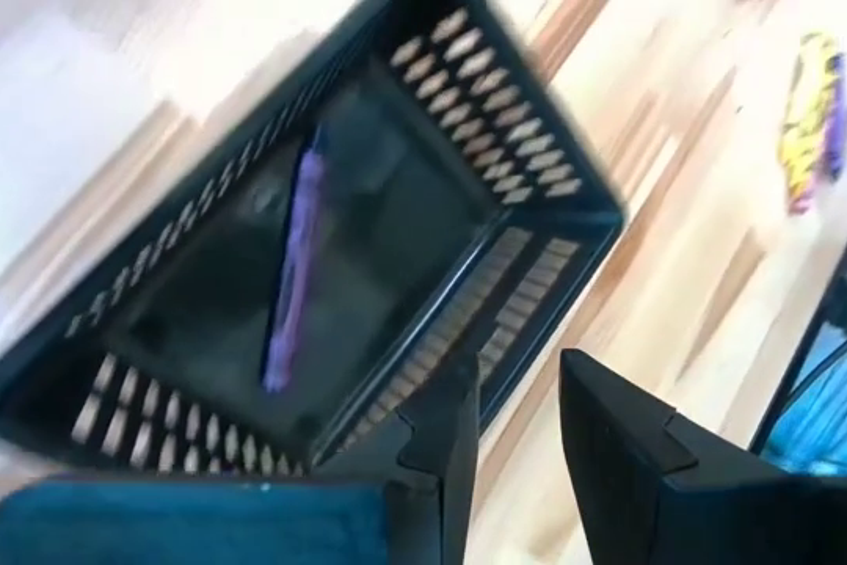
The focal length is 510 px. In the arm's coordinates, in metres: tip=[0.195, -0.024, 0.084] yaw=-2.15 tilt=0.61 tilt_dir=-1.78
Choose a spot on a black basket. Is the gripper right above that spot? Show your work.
Black basket: at (99, 410)
Spot straight below the gripper: (362, 308)
Gap right in the image ~ -0.080 m
Gap up in the image ~ -0.012 m
Image right, in the arm's axes = (cos(yaw), sin(yaw)) = (cos(-2.15), sin(-2.15)) = (-0.547, -0.837)
Image up, in the arm's axes = (-sin(yaw), cos(yaw)) = (0.837, -0.547)
Move = gap right * image right + gap up * image up = -0.080 * (-0.547, -0.837) + (-0.012) * (0.837, -0.547) = (0.034, 0.074) m
Target = tip + move = (0.195, -0.024) + (0.034, 0.074) = (0.229, 0.050) m
Distance to move = sqrt(0.034**2 + 0.074**2) = 0.081 m
Lined up (within 0.02 m)? 0.081 >= 0.02, so no
